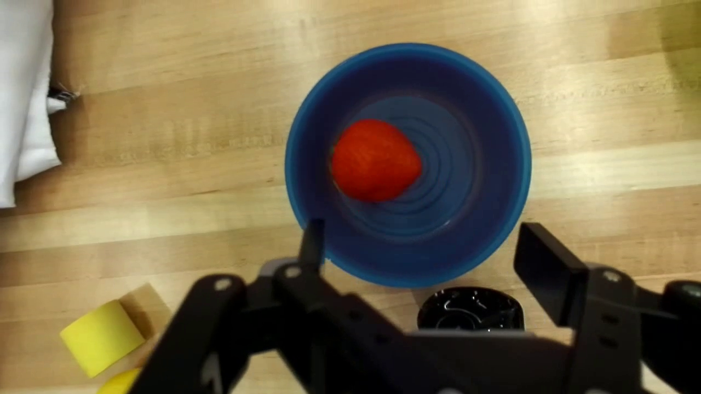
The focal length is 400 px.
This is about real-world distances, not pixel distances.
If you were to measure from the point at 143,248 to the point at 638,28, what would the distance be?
0.354 meters

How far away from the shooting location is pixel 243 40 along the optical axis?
0.878 ft

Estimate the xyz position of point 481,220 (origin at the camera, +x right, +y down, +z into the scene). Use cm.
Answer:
(6.8, 1.2, 21.0)

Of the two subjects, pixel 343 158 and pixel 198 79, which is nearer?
pixel 343 158

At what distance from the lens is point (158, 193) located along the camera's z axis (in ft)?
0.945

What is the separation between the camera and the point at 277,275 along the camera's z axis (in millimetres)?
114

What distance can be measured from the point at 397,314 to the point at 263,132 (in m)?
0.154

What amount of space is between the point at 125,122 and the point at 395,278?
0.724 ft

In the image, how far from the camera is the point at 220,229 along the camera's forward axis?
284 mm

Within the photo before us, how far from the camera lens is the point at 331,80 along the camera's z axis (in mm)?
206

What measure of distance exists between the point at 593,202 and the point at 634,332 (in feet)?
0.614

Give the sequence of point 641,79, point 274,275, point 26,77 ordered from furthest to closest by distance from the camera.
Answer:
point 26,77
point 641,79
point 274,275

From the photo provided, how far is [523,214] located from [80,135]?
0.313 meters

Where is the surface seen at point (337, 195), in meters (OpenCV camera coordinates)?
(-0.008, -0.001, 0.248)

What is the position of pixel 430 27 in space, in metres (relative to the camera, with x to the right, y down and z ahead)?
(0.050, -0.107, 0.252)

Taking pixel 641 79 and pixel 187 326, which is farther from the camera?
pixel 641 79

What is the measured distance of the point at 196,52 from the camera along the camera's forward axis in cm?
27.3

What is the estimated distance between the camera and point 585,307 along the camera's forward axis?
0.311 feet

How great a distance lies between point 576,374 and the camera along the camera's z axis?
73 millimetres

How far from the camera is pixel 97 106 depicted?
0.287m

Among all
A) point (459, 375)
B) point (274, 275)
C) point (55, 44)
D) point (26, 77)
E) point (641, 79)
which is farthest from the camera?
point (55, 44)

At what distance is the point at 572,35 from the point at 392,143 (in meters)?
0.133

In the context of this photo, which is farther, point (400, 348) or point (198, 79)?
point (198, 79)
